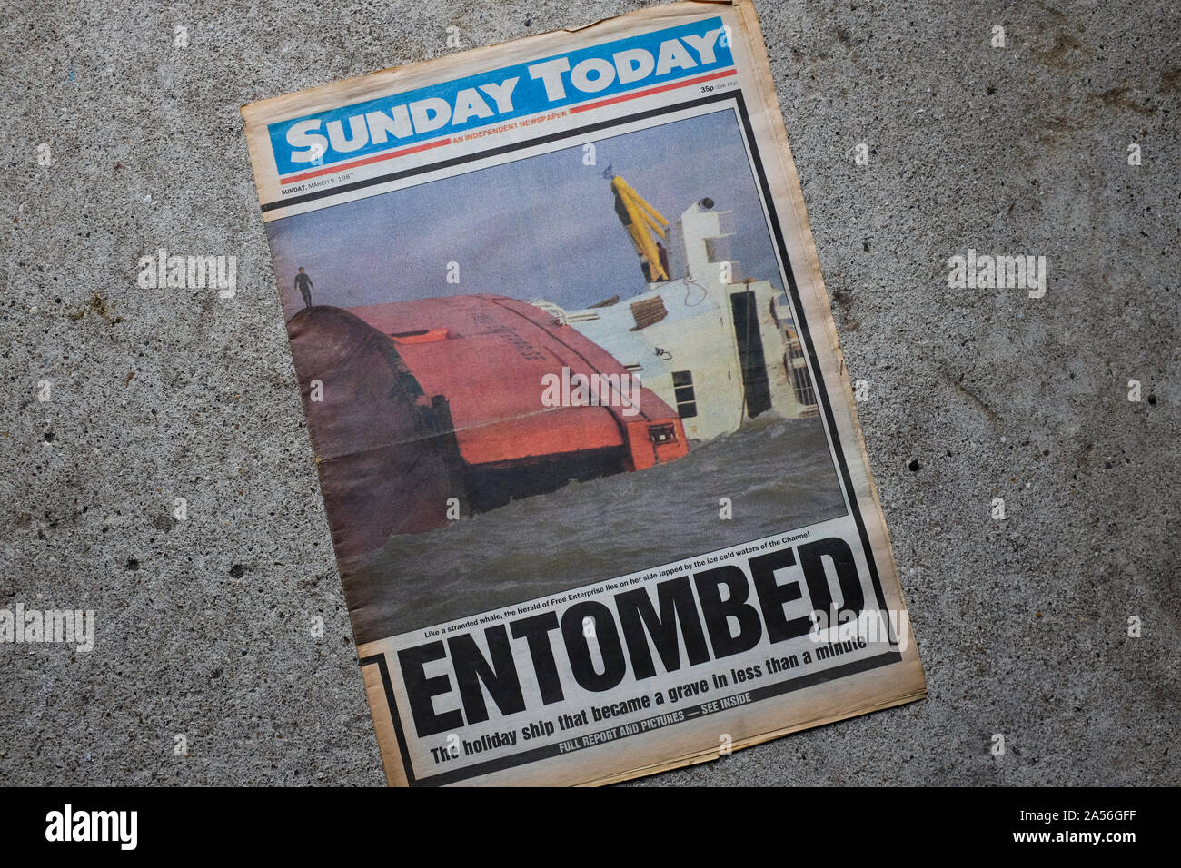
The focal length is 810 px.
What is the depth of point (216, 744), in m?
0.452
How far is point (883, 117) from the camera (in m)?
0.462
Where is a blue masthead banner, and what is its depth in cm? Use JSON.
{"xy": [497, 96], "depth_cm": 46.1}
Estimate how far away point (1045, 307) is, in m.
0.464
